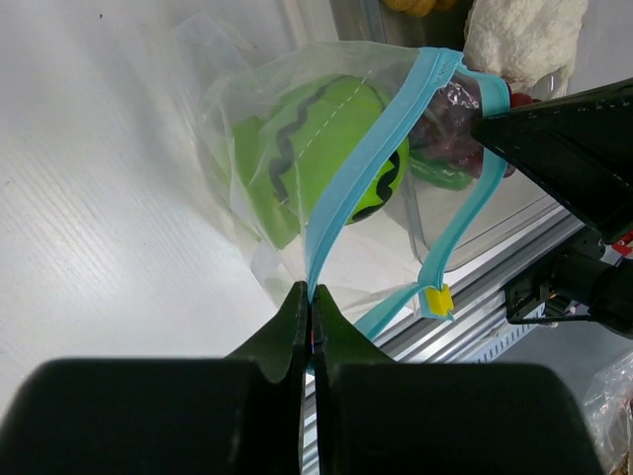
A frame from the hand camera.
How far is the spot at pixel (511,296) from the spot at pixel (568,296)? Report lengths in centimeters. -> 8.3 centimeters
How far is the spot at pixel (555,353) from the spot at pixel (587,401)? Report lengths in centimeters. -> 17.2 centimeters
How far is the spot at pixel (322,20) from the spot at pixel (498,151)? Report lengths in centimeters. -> 17.4 centimeters
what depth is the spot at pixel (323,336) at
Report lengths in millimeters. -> 90 millimeters
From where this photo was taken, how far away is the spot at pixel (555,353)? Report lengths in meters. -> 0.636 meters
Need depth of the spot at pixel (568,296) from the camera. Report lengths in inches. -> 20.5 inches
